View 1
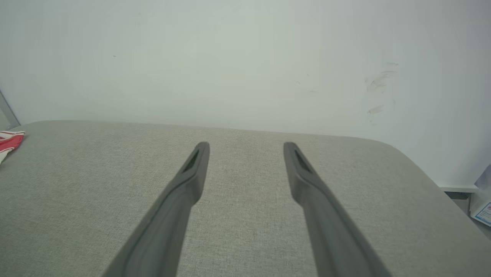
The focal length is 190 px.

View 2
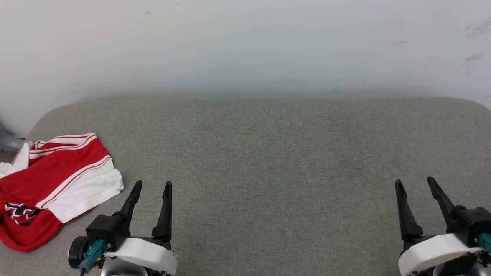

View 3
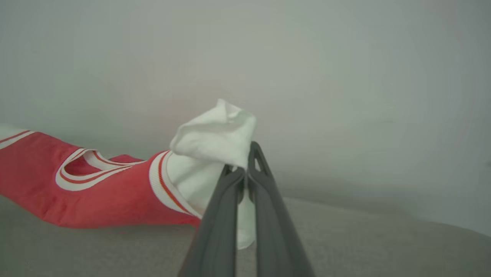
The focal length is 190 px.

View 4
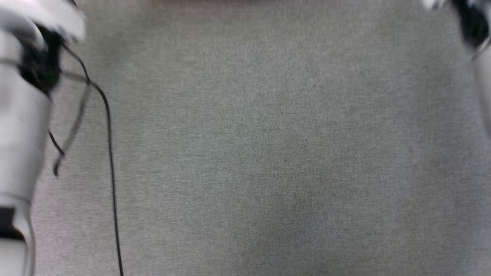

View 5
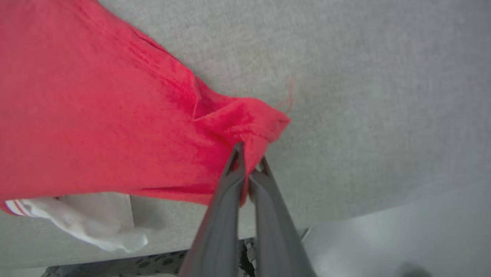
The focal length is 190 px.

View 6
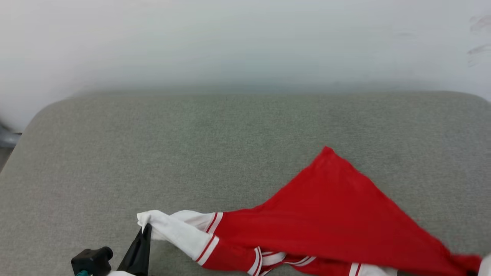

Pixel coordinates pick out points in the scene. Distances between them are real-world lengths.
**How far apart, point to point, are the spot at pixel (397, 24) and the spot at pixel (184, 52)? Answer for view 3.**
Approximately 282 millimeters.

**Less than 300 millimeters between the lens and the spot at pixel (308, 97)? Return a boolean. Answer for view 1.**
false

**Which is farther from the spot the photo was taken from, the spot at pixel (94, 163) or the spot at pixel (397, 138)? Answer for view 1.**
The spot at pixel (397, 138) is more distant.

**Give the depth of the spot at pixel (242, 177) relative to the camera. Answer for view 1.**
About 326 millimeters.

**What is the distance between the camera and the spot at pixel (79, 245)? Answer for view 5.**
Looks like 167 millimeters.

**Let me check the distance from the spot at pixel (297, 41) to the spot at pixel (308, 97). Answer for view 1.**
Straight line: 171 millimeters.

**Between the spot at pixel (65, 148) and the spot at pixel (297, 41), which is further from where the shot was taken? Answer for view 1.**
The spot at pixel (297, 41) is the farther one.

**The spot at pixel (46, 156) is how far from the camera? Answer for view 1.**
It's 372 millimeters away.

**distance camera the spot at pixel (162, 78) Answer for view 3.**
Somewhere near 320 millimeters.

